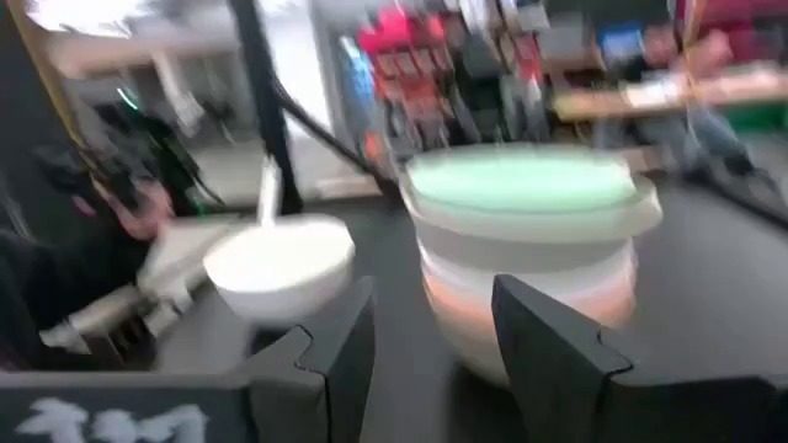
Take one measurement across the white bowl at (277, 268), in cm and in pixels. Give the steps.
Actual span ≈ 14.4 cm
Edge pixels: (227, 302), (346, 229)
Span in pixels = √((346 − 227)² + (302 − 229)²) = 140 px
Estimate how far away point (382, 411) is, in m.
0.304
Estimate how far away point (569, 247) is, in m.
0.208
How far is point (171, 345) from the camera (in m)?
0.422
